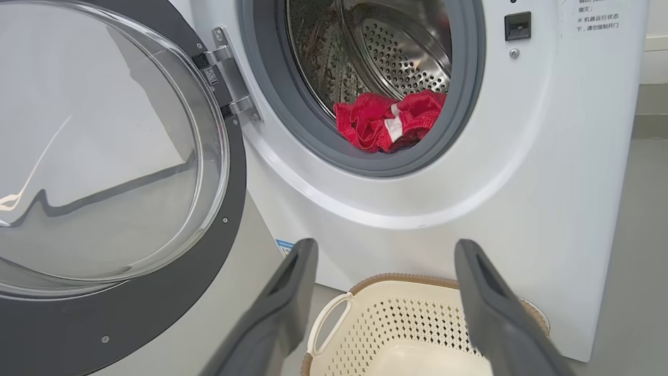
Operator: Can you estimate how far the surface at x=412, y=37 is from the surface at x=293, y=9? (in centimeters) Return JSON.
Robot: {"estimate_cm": 28.2}
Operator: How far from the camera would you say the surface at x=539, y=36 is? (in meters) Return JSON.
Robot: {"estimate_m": 0.290}
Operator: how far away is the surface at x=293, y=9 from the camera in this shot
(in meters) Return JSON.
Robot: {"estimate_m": 0.560}
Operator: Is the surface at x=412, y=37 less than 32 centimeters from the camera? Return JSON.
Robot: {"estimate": false}
